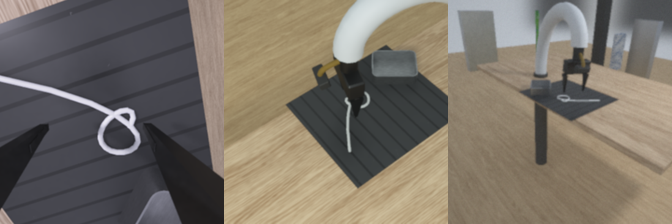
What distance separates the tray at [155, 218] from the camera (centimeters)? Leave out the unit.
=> 26.1
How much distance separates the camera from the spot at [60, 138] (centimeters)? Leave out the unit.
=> 18.5
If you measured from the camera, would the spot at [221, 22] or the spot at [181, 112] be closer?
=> spot at [181, 112]
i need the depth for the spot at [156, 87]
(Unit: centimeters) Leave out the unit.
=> 16.8
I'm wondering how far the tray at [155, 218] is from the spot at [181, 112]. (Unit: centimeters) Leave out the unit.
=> 19.5
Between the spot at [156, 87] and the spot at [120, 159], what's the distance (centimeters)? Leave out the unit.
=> 11.7
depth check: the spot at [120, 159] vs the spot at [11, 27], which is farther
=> spot at [120, 159]
